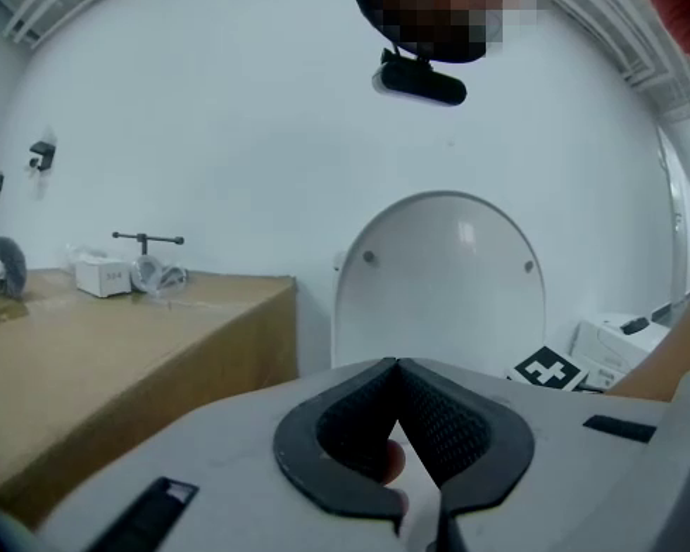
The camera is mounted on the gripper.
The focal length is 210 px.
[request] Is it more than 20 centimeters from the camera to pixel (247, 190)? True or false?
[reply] True.
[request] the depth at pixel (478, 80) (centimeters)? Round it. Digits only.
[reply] 44
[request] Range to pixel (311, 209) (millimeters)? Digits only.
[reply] 482
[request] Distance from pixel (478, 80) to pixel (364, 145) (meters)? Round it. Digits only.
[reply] 0.49
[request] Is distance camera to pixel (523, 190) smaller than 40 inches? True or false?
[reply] True.
